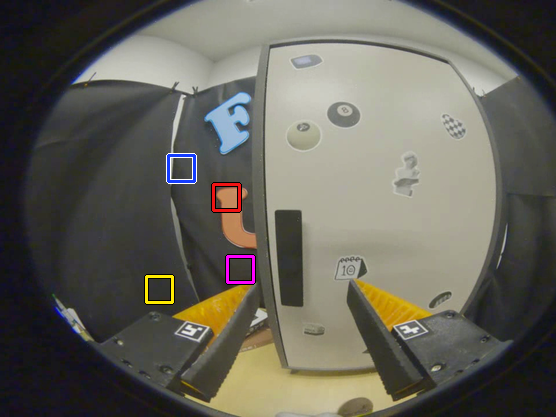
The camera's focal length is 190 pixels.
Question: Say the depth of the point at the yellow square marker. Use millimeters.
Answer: 782 millimetres

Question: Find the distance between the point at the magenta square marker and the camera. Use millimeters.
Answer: 910 millimetres

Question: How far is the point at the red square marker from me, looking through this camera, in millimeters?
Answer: 893 millimetres

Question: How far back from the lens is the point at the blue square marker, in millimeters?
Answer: 944 millimetres

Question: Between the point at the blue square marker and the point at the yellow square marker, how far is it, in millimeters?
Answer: 793 millimetres

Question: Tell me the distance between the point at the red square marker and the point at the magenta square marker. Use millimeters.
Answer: 424 millimetres

